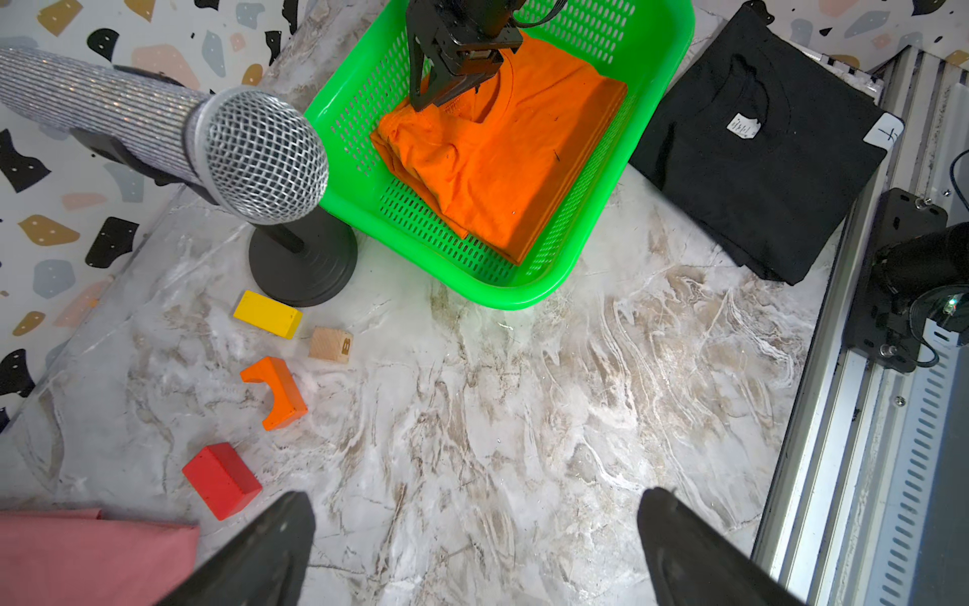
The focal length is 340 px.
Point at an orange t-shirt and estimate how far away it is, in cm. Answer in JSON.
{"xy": [492, 154], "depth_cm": 38.2}
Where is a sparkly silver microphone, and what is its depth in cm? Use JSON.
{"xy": [233, 142], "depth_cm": 13.2}
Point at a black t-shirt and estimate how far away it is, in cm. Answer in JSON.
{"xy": [768, 190], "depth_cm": 39.2}
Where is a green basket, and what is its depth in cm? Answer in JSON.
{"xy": [634, 39], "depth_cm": 37.5}
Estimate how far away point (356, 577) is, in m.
0.314
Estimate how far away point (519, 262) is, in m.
0.369
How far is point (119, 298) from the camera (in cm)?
35.6
